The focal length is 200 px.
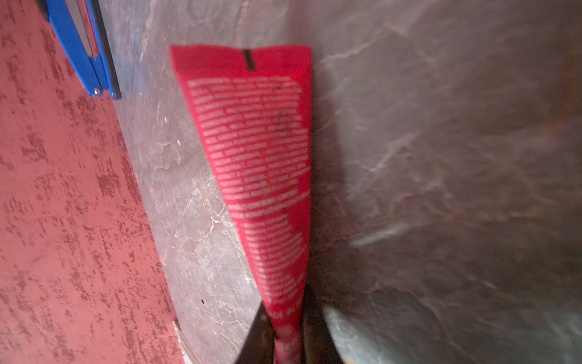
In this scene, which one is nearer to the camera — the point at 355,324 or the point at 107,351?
the point at 355,324

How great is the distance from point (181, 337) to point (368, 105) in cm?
56.5

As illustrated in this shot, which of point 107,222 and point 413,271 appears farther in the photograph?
point 107,222

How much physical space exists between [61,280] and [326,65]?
0.522 meters

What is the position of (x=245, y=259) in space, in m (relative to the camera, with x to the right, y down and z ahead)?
(-0.032, 0.054, 0.148)

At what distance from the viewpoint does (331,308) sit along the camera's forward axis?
98mm

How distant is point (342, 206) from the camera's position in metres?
0.080

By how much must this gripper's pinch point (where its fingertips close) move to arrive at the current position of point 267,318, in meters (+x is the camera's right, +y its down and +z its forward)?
(-0.008, -0.004, -0.022)

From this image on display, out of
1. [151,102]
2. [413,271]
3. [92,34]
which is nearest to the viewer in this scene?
[413,271]

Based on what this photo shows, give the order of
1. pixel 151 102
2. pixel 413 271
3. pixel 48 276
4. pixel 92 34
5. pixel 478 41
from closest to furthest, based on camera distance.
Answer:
1. pixel 478 41
2. pixel 413 271
3. pixel 151 102
4. pixel 92 34
5. pixel 48 276

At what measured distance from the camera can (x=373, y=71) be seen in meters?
0.061

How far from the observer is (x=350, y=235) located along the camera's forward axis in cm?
8.1

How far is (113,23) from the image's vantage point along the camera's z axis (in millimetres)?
238

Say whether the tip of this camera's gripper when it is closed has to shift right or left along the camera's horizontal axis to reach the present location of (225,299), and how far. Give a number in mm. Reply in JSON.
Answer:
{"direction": "left", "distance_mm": 61}

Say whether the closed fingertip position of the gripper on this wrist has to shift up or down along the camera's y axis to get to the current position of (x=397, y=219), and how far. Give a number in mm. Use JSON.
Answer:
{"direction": "up", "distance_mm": 38}

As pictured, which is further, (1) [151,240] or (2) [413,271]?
(1) [151,240]

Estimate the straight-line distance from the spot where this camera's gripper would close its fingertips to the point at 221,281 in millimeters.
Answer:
123

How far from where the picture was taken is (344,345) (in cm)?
9.8

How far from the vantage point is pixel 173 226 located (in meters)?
0.266

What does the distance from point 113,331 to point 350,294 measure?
520mm

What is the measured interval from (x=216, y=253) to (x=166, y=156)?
0.113m

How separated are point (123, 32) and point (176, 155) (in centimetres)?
14.7

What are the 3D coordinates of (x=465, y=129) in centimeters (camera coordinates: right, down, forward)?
(4.4, -1.2, 5.0)

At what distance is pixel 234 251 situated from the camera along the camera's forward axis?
6.17 inches

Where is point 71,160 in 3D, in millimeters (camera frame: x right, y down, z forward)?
(-385, -33, 358)

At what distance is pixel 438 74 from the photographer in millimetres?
51

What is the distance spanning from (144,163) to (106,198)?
0.178 m
